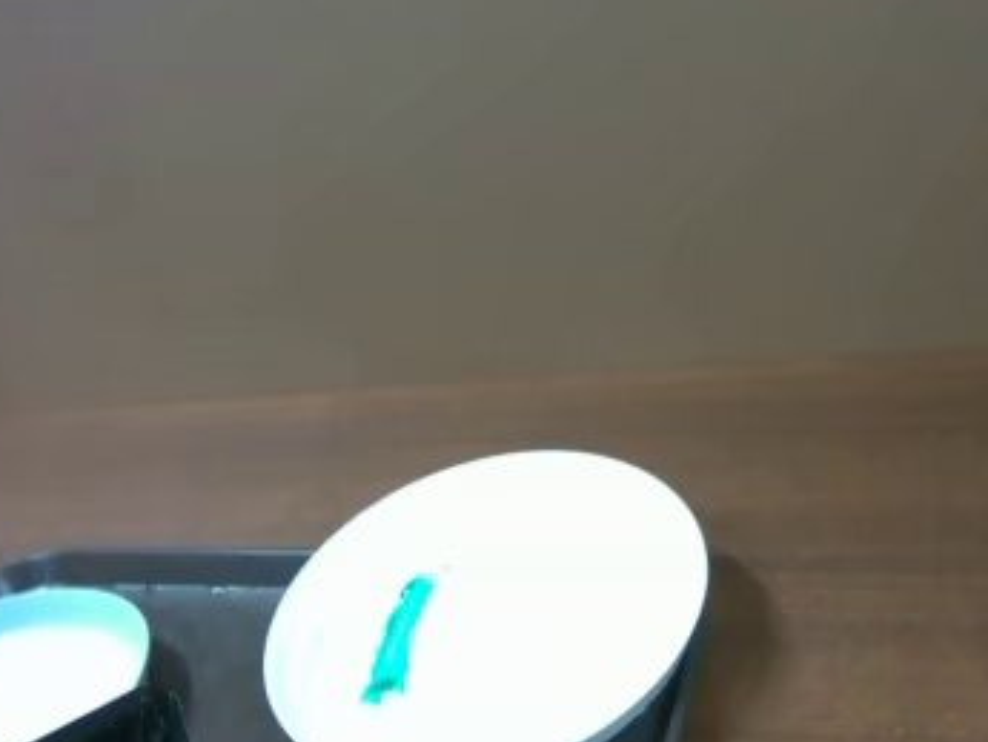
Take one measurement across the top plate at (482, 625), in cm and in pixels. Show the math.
Physical span ~ 17.6 cm
Edges: (285, 726), (695, 521)
Span in the image = sqrt((695 - 285)**2 + (726 - 521)**2) = 458 px
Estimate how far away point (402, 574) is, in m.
0.427
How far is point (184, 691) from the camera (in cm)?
40.0
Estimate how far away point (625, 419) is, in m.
0.580
